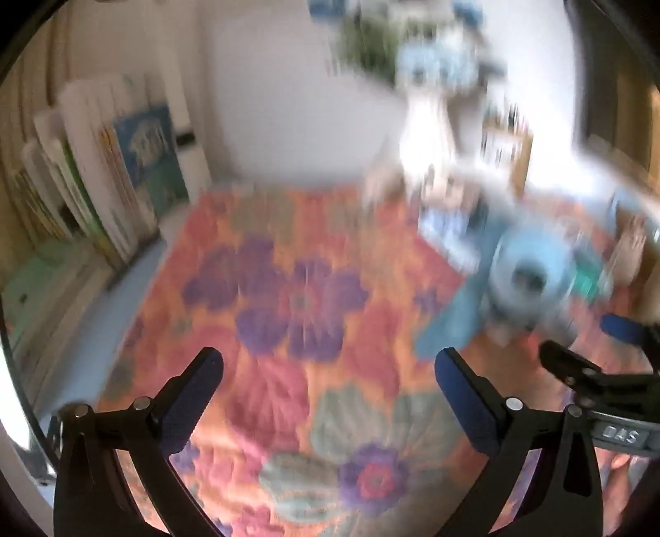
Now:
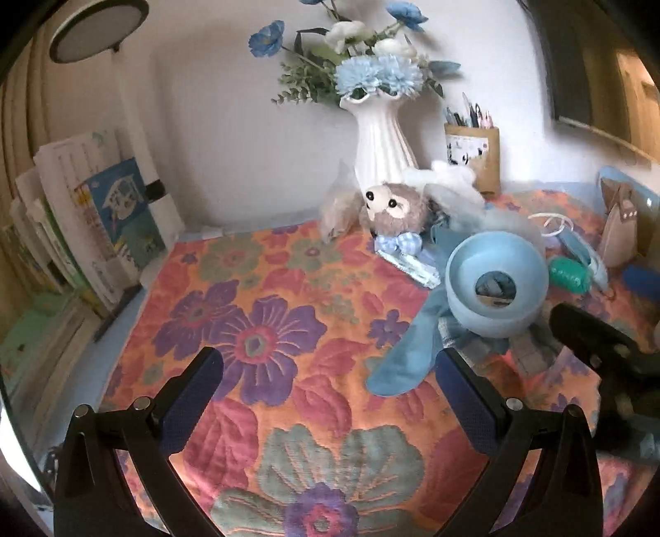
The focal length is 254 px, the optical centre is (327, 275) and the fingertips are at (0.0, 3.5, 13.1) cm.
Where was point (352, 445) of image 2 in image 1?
[402, 405]
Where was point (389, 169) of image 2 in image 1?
[433, 151]
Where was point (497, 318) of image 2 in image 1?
[526, 308]
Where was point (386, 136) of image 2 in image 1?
[435, 120]
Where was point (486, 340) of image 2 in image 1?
[515, 324]
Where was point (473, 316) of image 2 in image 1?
[507, 302]
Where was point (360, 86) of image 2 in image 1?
[421, 72]
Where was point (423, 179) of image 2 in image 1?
[464, 167]
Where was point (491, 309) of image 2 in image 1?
[522, 299]
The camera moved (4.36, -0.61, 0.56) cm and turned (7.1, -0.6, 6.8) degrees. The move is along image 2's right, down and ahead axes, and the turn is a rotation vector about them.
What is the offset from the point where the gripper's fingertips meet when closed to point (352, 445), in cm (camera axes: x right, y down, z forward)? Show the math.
Match in image 1: (402, 405)
Lens distortion: too large to triangulate
Depth ~ 12.2 cm
Right of the camera ~ 1.5 cm
Down from the camera ~ 9.8 cm
From the fingertips = (right, down, depth) - fingertips = (1.5, 9.8, 12.2) - (0.0, 3.5, 13.1) = (1.5, 6.3, -0.9) cm
Between the fingers? no
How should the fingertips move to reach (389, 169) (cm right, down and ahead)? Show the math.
Match in image 1: (433, 151)
Lens distortion: too large to triangulate
Depth ~ 27.6 cm
Right of the camera ~ 7.4 cm
Down from the camera ~ -12.6 cm
From the fingertips = (right, down, depth) - fingertips = (7.4, -12.6, 27.6) - (0.0, 3.5, 13.1) = (7.4, -16.1, 14.5) cm
Between the fingers? no
